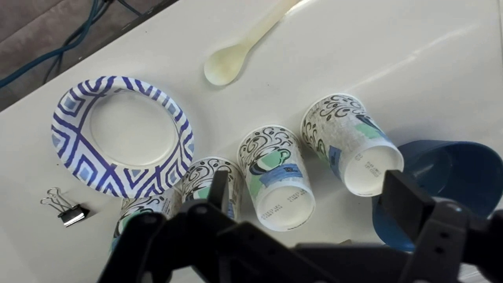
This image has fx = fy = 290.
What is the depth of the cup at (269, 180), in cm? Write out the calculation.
True size ≈ 6.5 cm
Endpoints: (248, 188), (305, 167)
Apparent size = √((305 - 248)² + (188 - 167)²) = 61 px
Distance = focal length · true size / apparent size = 290 · 6.5 / 61 = 30.9 cm
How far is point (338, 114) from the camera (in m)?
0.320
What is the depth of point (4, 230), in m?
0.406
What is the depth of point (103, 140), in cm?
35.6
